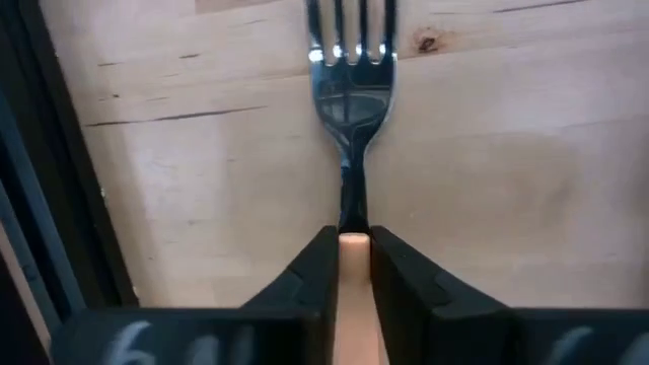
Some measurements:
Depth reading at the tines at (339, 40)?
86 mm
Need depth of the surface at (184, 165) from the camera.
104 mm
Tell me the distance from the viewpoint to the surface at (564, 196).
92 mm
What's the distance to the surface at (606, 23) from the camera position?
78 mm
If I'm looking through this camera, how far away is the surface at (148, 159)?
105 mm
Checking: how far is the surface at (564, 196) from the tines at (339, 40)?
76 mm
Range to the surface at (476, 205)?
96 mm
